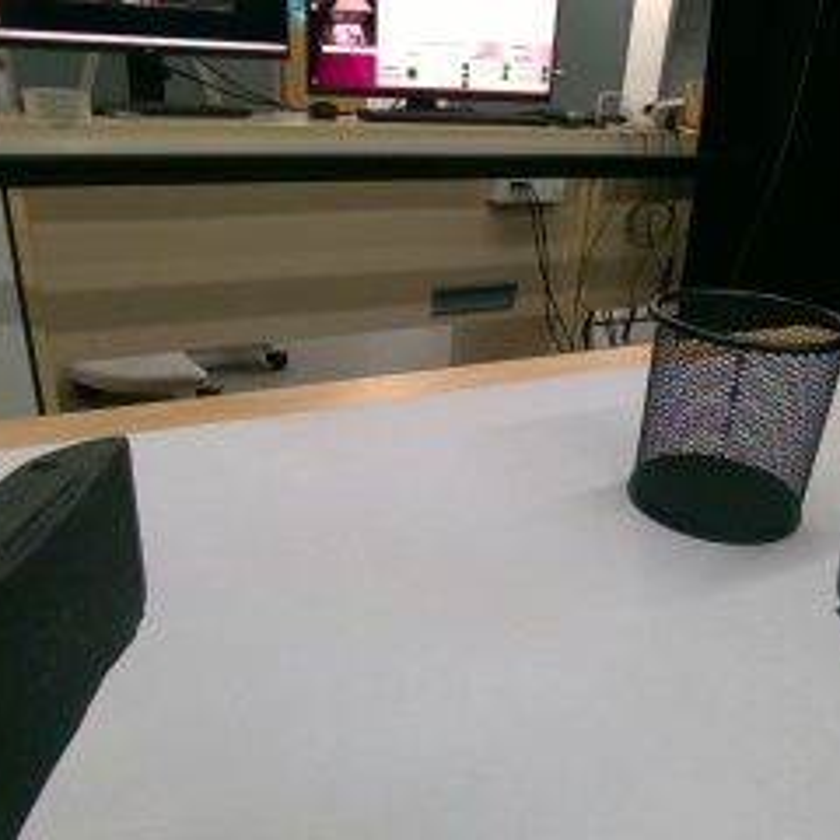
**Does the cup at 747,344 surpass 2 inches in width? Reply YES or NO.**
YES

